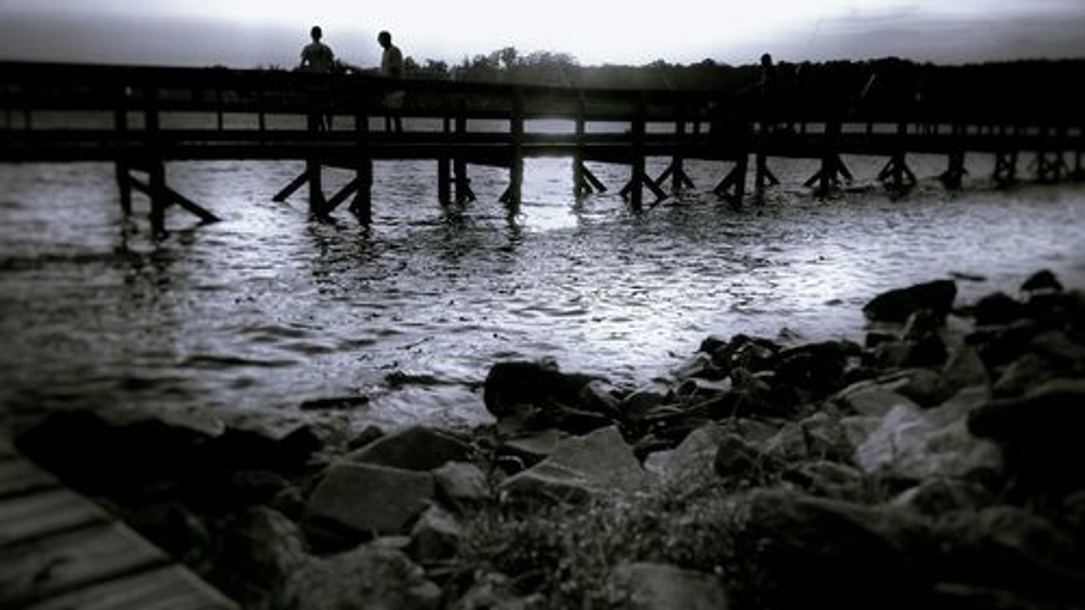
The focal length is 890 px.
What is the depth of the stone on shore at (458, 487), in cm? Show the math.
Opposite edges: (435, 484), (489, 484)
Real size ≈ 25.7 cm
Size in the image = 489 − 435 = 54 px
Distance from the camera = focal length × real size / size in the image = 890 × 25.7 / 54 = 423.6 cm
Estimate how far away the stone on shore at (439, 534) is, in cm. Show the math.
Opposite edges: (450, 513), (419, 561)
Real size ≈ 24.1 cm
Size in the image = √((450 − 419)² + (561 − 513)²) = 57 px
Distance from the camera = focal length × real size / size in the image = 890 × 24.1 / 57 = 376.3 cm
